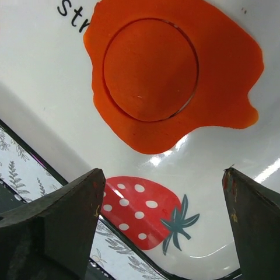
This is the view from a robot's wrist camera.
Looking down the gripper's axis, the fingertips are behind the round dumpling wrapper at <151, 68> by six centimetres.
